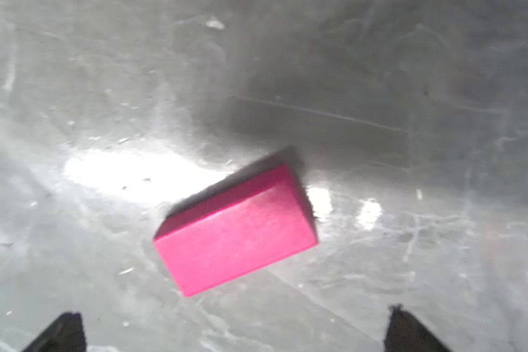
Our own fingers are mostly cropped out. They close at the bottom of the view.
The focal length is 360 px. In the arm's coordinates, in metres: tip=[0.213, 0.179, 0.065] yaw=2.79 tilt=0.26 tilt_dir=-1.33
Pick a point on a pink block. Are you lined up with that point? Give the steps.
Pink block: at (249, 226)
Going straight down, the gripper lands at: (238, 240)
Gap right in the image ~ 0.004 m
Gap up in the image ~ 0.006 m
Image right, in the arm's axes = (cos(yaw), sin(yaw)) = (cos(2.79), sin(2.79)) = (-0.939, 0.344)
Image up, in the arm's axes = (-sin(yaw), cos(yaw)) = (-0.344, -0.939)
Move = gap right * image right + gap up * image up = 0.004 * (-0.939, 0.344) + 0.006 * (-0.344, -0.939) = (-0.006, -0.004) m
New position = tip + move = (0.213, 0.179) + (-0.006, -0.004) = (0.207, 0.175) m
Length of the move = sqrt((-0.006)**2 + (-0.004)**2) = 0.007 m
Lined up (within 0.02 m)? 0.007 < 0.02, so yes
